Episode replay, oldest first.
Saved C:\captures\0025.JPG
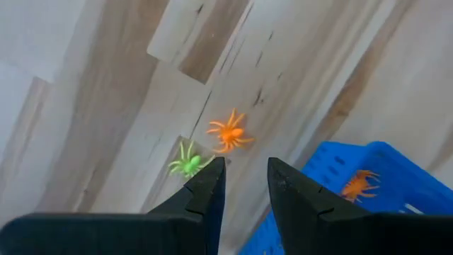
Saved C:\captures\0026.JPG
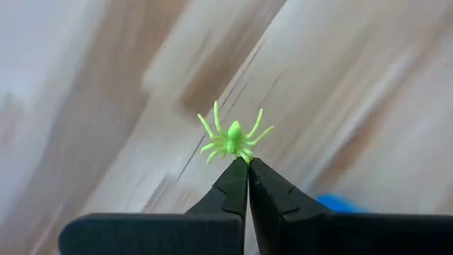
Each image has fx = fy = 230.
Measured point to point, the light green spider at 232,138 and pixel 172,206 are 7 cm apart.
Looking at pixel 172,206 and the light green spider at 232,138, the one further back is pixel 172,206.
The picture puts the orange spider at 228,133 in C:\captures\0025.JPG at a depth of 17 cm.
